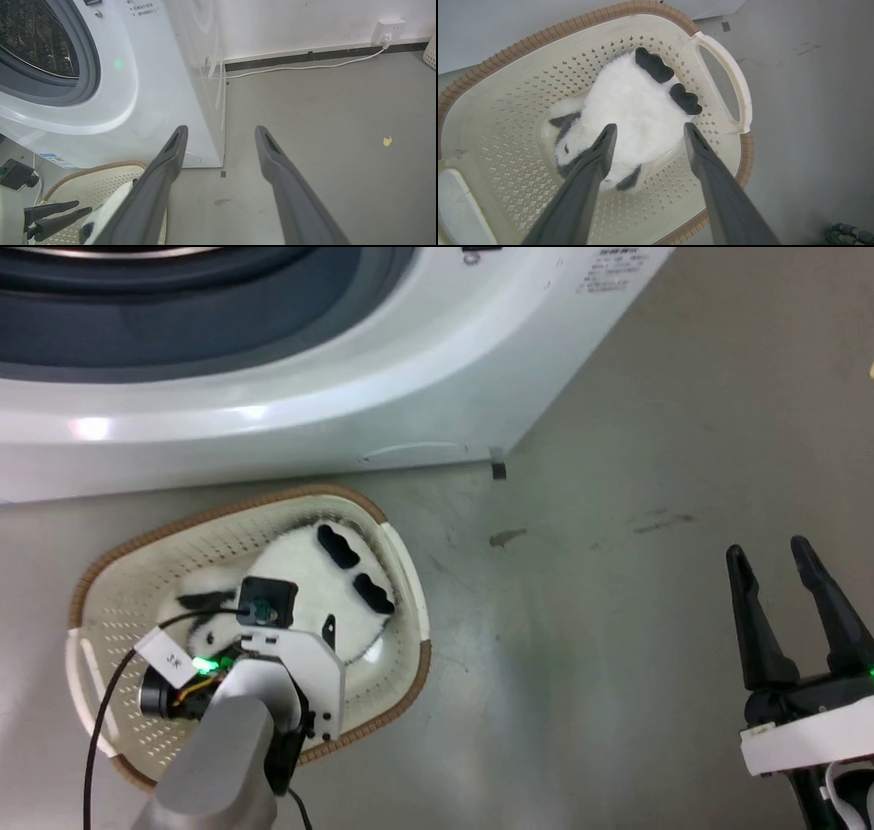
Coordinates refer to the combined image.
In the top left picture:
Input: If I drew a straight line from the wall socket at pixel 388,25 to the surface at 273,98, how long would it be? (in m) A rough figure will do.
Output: About 0.54 metres.
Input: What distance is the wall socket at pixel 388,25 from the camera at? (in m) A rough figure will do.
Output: About 0.62 metres.
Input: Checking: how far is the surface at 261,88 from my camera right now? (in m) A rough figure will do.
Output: About 0.74 metres.
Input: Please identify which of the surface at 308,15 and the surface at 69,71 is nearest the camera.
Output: The surface at 69,71.
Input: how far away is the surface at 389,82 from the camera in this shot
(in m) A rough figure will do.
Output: About 0.62 metres.
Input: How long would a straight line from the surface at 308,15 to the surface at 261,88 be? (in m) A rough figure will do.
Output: About 0.33 metres.
